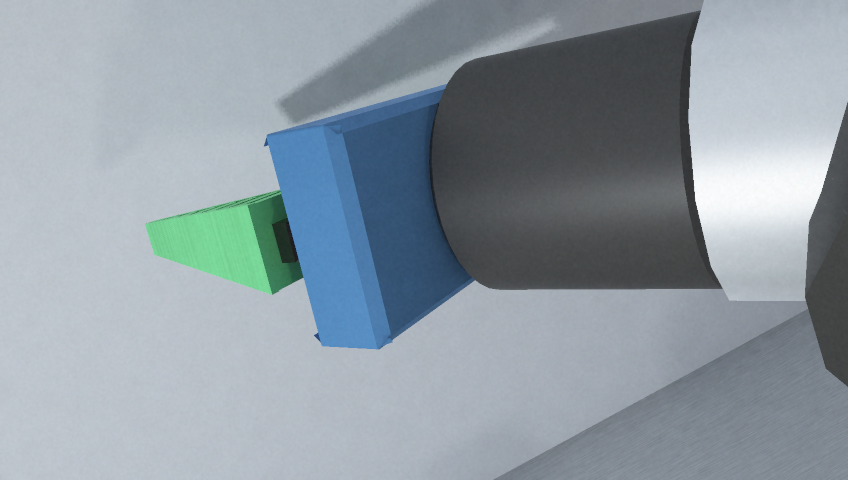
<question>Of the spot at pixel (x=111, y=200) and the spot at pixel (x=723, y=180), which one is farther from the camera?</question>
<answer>spot at pixel (x=111, y=200)</answer>
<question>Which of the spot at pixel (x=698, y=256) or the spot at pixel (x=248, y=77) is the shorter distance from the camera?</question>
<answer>spot at pixel (x=698, y=256)</answer>
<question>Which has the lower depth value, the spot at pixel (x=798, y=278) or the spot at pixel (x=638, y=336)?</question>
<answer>spot at pixel (x=798, y=278)</answer>
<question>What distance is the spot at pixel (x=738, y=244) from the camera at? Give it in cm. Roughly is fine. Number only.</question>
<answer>16</answer>
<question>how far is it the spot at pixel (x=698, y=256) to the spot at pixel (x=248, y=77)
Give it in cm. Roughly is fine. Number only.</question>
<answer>20</answer>
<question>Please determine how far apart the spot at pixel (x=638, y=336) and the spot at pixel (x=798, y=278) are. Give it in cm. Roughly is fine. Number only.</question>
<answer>36</answer>
